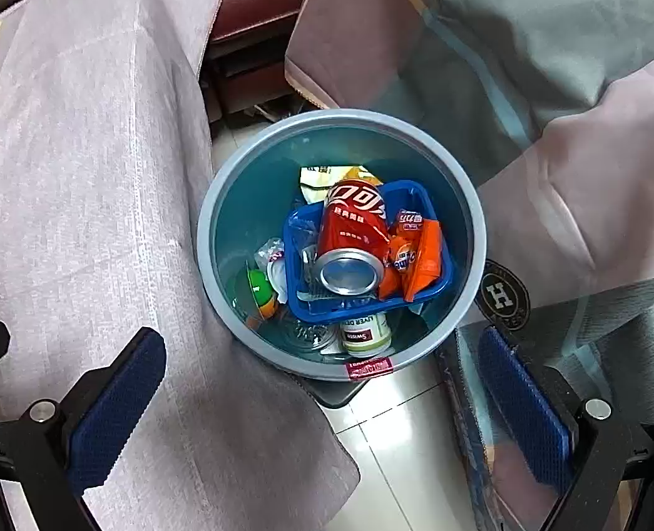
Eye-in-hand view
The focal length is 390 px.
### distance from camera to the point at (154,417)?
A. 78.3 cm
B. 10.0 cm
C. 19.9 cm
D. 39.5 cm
C.

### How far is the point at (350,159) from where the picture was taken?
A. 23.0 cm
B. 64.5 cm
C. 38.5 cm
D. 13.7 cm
C.

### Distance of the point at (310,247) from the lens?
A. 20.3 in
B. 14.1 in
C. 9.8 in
B.

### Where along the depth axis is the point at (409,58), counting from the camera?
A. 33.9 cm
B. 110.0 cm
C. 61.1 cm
A.

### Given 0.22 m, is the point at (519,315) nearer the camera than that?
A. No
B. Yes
A.

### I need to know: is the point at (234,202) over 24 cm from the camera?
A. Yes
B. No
A.

